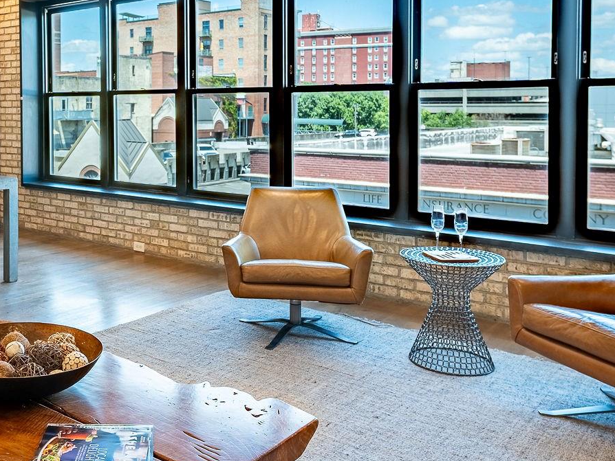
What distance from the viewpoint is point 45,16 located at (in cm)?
692

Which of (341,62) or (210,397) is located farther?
(341,62)

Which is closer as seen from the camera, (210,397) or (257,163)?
(210,397)

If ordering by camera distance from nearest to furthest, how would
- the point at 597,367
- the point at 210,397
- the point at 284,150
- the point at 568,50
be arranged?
the point at 210,397 < the point at 597,367 < the point at 568,50 < the point at 284,150

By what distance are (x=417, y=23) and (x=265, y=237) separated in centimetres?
182

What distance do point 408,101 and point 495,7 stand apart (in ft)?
2.61

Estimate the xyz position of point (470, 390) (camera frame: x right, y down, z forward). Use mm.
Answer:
(696, 699, 3616)

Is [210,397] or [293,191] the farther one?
[293,191]

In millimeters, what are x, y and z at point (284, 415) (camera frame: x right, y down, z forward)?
(-81, 501, 2097)

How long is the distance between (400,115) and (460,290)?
148 cm

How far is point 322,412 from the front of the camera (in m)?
3.26

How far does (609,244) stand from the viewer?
4545mm

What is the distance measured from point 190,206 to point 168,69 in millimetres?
1283

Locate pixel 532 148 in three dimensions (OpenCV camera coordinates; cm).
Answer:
(133, -54, 473)

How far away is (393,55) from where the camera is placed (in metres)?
5.01

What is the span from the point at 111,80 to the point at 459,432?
471cm

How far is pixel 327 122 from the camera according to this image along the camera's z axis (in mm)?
5357

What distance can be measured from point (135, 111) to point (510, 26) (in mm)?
3354

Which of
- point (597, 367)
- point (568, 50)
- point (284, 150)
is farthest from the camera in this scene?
point (284, 150)

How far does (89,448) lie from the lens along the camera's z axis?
5.81 ft

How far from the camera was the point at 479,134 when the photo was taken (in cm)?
486

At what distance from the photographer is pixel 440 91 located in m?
4.92

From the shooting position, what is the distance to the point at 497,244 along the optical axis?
4.73m
